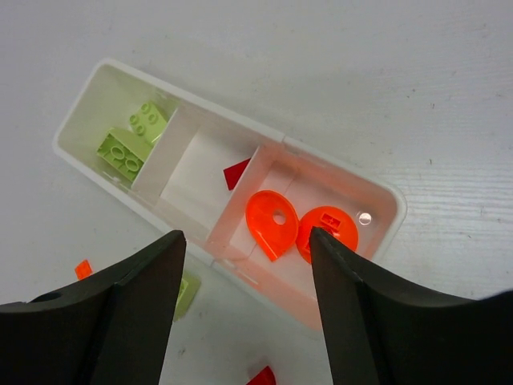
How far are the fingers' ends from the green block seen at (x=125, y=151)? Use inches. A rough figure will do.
7 in

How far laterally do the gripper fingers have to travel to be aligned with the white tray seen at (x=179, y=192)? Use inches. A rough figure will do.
3 in to the left

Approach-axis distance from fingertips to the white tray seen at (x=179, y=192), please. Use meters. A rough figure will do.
0.11 m

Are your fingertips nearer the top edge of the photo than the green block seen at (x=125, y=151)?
no

